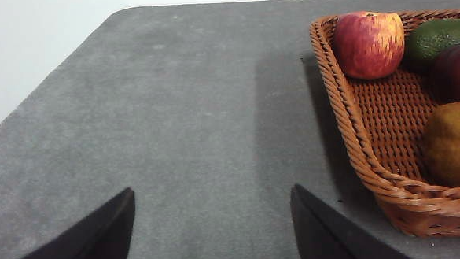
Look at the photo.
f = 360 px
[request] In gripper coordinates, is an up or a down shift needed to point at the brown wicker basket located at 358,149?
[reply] down
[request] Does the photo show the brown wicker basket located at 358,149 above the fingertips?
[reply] yes
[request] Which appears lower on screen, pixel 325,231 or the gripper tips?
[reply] pixel 325,231
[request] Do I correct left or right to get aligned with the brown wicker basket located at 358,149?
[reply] right
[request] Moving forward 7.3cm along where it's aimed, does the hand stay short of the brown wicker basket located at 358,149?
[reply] yes
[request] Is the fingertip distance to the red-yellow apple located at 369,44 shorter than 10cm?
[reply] no
